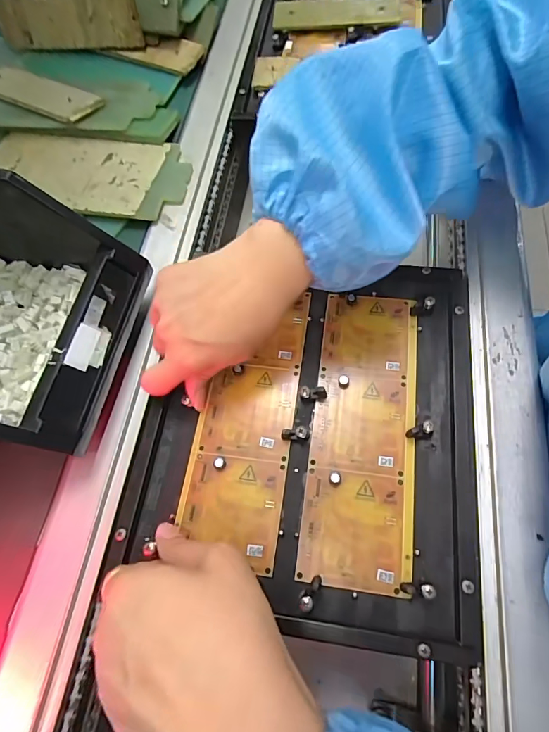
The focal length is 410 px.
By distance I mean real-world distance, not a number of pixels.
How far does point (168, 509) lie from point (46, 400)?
109 mm

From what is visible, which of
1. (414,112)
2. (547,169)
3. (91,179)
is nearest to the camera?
(414,112)

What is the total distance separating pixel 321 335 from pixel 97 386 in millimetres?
169

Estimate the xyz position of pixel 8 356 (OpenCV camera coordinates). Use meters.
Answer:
(-0.200, -0.008, 0.320)

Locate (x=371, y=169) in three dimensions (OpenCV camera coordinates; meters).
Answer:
(0.059, -0.118, 0.237)

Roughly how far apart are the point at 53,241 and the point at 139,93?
0.22 metres

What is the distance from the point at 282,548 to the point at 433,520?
10.1cm

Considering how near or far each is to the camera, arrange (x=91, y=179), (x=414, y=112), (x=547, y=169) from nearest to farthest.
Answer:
(x=414, y=112)
(x=547, y=169)
(x=91, y=179)

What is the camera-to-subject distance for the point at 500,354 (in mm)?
298

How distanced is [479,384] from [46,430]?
298 mm

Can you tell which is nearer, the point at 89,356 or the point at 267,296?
the point at 267,296

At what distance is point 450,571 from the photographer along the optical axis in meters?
0.26

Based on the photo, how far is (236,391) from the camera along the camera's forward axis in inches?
12.62

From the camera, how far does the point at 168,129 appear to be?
413mm

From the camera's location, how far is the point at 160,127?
0.41m

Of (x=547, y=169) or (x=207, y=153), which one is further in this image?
(x=207, y=153)

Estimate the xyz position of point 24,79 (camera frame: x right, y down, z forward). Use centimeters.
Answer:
(-25.6, -29.6, 42.3)

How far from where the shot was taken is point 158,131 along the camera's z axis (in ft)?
1.34

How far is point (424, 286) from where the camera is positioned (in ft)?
1.08

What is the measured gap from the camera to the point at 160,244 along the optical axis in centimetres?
37.9

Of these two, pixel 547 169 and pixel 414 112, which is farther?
pixel 547 169

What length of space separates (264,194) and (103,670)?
257 mm

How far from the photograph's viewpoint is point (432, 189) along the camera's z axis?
23.9 cm
